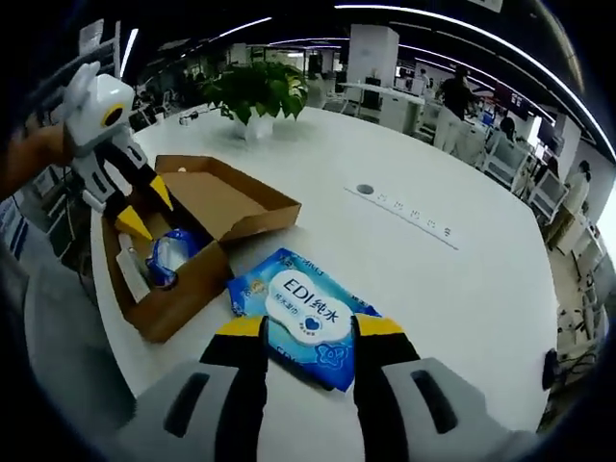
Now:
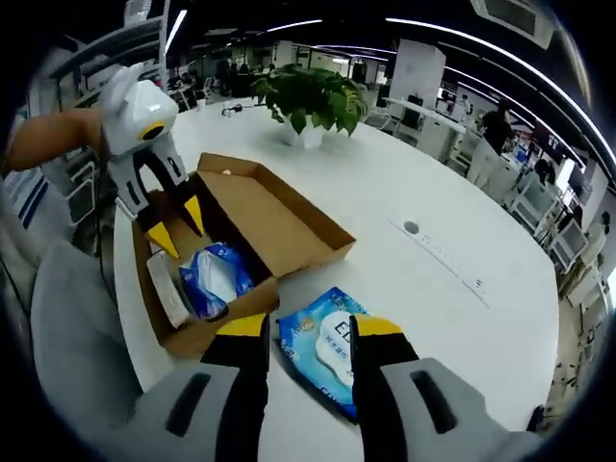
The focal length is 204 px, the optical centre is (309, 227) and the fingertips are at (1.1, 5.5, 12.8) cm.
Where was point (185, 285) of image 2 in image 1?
[150, 272]
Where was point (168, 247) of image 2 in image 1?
[138, 227]
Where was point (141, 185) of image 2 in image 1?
[105, 174]
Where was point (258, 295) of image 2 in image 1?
[201, 259]
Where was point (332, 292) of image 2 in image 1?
[279, 253]
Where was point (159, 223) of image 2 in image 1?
[127, 207]
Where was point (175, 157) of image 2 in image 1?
[134, 145]
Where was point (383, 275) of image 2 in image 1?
[336, 235]
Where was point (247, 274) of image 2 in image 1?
[197, 247]
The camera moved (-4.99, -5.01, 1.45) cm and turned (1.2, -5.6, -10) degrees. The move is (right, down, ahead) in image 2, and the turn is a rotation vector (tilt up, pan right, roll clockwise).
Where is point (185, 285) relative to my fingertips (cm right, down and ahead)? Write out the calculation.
Match in image 1: (150, 272)
Lens distortion: too large to triangulate
Estimated depth ~ 24.2 cm
Right of the camera ~ -17.6 cm
Down from the camera ~ 8.3 cm
Offset = (right, down, depth) - fingertips = (-17.6, 8.3, 24.2) - (1.1, 5.5, 12.8) = (-18.7, 2.8, 11.4) cm
Would closing now pinch that exact spot? no
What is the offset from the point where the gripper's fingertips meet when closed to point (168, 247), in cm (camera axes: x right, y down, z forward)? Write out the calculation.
Match in image 1: (138, 227)
Lens distortion: too large to triangulate
Estimated depth ~ 17.9 cm
Right of the camera ~ -15.0 cm
Down from the camera ~ 2.2 cm
Offset = (right, down, depth) - fingertips = (-15.0, 2.2, 17.9) - (1.1, 5.5, 12.8) = (-16.1, -3.3, 5.1) cm
Would closing now pinch that exact spot? no
